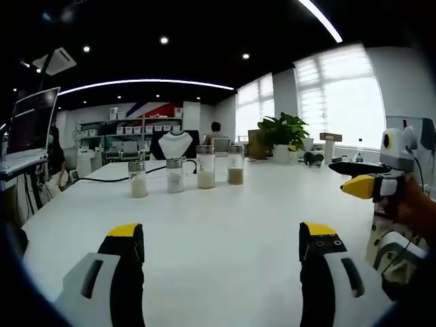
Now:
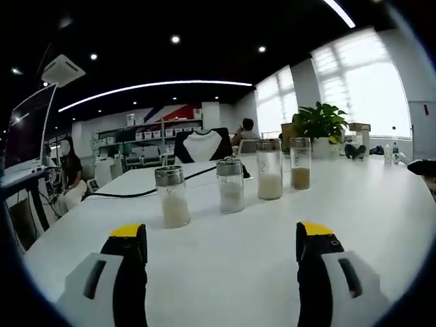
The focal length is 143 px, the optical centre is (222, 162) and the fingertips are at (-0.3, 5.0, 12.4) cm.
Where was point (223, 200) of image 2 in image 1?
[169, 185]
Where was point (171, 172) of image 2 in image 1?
[138, 163]
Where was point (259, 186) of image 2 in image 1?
[198, 179]
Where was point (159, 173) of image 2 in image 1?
[131, 164]
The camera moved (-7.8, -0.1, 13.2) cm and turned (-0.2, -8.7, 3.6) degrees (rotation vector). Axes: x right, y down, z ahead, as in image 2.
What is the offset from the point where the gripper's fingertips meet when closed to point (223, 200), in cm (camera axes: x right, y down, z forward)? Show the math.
Match in image 1: (169, 185)
Lens distortion: too large to triangulate
Estimated depth ~ 23.4 cm
Right of the camera ~ 0.1 cm
Down from the camera ~ 6.4 cm
From the fingertips = (right, down, depth) - fingertips = (0.1, 6.4, 23.4) - (-0.3, 5.0, 12.4) = (0.4, 1.4, 11.0) cm
Between the fingers? no
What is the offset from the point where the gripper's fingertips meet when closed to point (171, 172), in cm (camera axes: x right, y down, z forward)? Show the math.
Match in image 1: (138, 163)
Lens distortion: too large to triangulate
Estimated depth ~ 18.7 cm
Right of the camera ~ -7.0 cm
Down from the camera ~ 1.4 cm
From the fingertips = (right, down, depth) - fingertips = (-7.0, 1.4, 18.7) - (-0.3, 5.0, 12.4) = (-6.7, -3.6, 6.3) cm
Between the fingers? no
